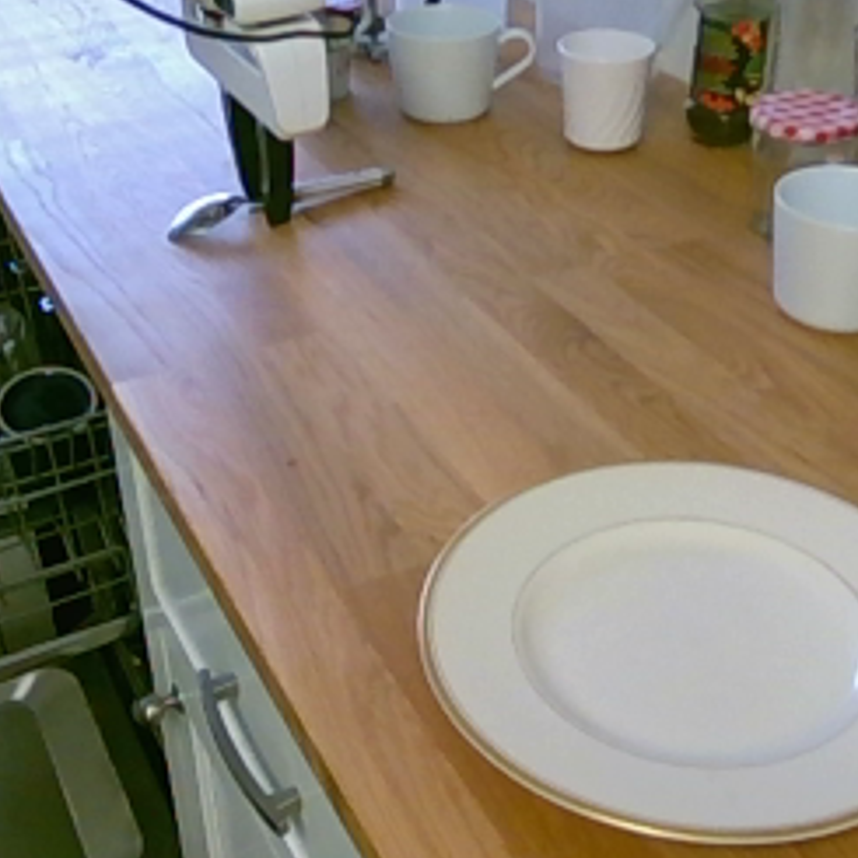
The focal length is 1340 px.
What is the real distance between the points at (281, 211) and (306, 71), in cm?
14.2
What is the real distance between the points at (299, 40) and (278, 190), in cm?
13.9
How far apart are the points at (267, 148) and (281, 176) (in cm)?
2.8
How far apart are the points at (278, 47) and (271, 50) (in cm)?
0.5
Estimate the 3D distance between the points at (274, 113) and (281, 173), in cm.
9.2
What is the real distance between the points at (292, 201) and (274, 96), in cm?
12.8
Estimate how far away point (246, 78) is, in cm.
93.6
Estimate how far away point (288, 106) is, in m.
0.90
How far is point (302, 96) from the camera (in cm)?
89.9
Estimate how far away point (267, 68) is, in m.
0.88
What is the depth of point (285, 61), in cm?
88.5
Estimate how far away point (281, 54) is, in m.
0.88
